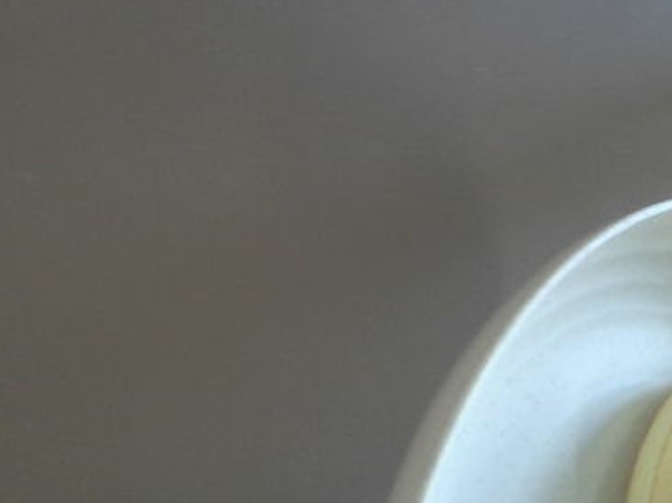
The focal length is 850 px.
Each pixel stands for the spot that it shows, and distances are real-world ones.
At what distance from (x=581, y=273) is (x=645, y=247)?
0.067 feet

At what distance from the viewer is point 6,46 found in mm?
243

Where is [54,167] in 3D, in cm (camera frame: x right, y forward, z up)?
(-8.4, 24.9, 2.5)

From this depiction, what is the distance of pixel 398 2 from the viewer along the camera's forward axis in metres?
0.29

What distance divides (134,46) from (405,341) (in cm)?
13.0

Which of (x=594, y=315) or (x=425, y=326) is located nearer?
(x=594, y=315)

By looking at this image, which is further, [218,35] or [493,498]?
[218,35]

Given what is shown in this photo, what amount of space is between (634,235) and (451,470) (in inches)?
2.78

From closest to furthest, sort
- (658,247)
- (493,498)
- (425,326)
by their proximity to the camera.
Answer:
(493,498) < (658,247) < (425,326)

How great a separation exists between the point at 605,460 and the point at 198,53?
0.16 meters

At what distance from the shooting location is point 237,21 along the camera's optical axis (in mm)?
267

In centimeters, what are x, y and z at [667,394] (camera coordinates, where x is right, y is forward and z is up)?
(8.1, 21.3, -3.5)

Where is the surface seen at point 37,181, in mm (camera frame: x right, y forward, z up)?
(-88, 248, 21)

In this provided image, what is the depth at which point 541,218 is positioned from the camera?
30.9 cm

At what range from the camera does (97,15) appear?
0.25 meters

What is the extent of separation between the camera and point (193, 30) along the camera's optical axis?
0.860ft

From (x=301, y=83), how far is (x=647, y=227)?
0.12 meters

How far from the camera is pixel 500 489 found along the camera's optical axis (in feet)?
0.60

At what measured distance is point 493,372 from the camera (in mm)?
183

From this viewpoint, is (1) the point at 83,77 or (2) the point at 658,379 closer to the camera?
(2) the point at 658,379

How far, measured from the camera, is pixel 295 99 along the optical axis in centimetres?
27.5

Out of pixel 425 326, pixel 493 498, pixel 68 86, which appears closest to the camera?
pixel 493 498
